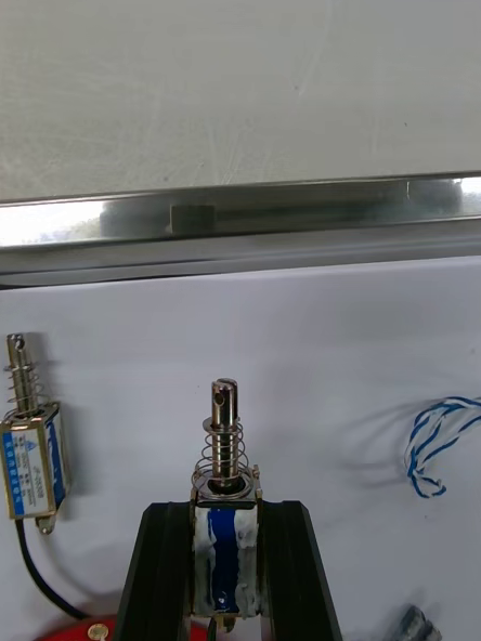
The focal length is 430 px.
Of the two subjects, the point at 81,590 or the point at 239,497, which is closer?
the point at 239,497

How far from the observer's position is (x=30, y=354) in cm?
12.9

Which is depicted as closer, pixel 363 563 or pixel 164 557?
pixel 164 557

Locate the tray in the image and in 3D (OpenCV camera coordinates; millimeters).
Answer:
(304, 210), at (16, -27, 105)

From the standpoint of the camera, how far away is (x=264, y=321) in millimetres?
137

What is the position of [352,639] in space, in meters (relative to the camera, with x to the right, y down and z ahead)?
(0.041, 0.117, 0.157)

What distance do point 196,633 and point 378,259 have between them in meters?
0.133

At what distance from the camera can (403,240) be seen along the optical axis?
0.413 feet

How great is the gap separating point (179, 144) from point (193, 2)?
42 millimetres

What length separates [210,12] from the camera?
12.5cm

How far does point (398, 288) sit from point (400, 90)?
6.3 cm

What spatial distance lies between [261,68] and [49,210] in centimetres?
7.9

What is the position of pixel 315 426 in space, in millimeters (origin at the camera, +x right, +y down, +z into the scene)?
(25, 35, 144)

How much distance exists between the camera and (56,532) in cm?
13.8

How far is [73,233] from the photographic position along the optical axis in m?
0.099

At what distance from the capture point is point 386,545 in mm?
153

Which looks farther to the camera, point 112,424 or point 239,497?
point 112,424

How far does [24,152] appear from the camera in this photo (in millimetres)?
124
